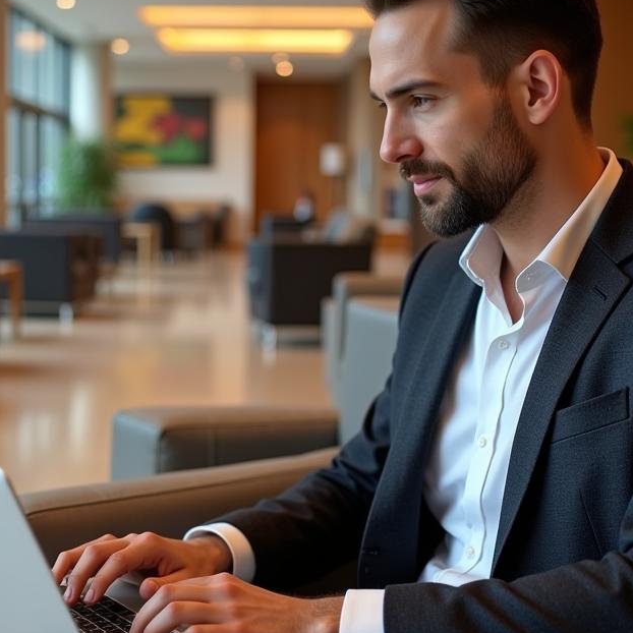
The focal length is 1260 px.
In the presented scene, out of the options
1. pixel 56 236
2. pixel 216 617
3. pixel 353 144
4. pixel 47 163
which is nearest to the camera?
pixel 216 617

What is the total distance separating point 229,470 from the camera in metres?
2.17

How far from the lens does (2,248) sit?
10.6 meters

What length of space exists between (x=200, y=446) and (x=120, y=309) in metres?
9.54

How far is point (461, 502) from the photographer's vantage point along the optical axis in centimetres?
159

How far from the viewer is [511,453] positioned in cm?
144

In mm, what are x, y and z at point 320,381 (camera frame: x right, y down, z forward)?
(21, 401, 7816)

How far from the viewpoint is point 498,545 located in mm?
1429

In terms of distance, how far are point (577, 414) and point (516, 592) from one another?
0.77ft

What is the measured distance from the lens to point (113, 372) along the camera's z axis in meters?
7.89

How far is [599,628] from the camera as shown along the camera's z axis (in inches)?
47.1

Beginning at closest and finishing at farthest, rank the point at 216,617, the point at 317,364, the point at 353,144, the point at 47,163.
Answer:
1. the point at 216,617
2. the point at 317,364
3. the point at 47,163
4. the point at 353,144

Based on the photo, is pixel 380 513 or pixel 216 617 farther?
pixel 380 513

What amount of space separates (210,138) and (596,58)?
21.7 metres

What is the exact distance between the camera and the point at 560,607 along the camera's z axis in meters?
1.22

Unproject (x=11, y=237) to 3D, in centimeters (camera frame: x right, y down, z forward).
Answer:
(-258, -67, 1056)

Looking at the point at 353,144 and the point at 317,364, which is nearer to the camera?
the point at 317,364

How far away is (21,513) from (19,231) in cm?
1000

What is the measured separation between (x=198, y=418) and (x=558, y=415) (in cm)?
138

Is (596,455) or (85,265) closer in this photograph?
(596,455)

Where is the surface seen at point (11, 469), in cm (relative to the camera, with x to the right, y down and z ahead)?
(-124, 62, 505)

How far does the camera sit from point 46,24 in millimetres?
16778

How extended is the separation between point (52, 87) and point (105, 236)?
4.34m
